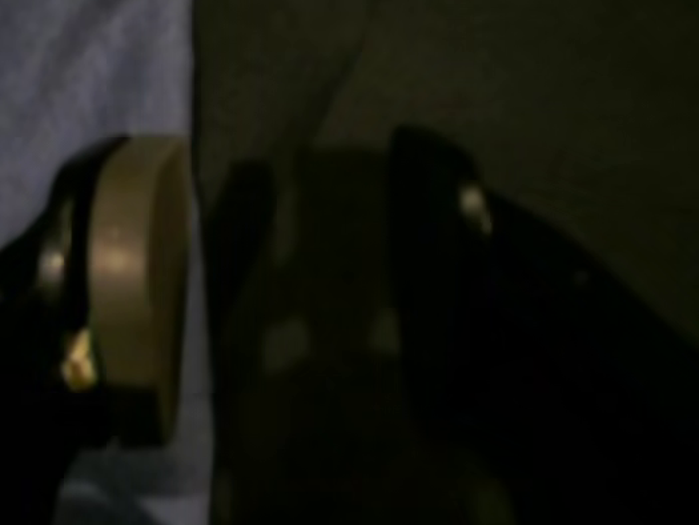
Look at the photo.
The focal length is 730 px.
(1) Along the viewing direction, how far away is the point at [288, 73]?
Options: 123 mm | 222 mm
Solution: 222 mm
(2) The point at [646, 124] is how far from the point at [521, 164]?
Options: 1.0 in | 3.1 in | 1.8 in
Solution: 1.8 in
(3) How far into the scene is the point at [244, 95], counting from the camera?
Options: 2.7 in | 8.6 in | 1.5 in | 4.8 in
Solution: 8.6 in
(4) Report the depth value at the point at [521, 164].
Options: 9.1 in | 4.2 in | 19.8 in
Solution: 9.1 in
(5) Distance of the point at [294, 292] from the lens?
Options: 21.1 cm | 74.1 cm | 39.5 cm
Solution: 21.1 cm
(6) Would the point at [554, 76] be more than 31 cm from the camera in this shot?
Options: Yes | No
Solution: No
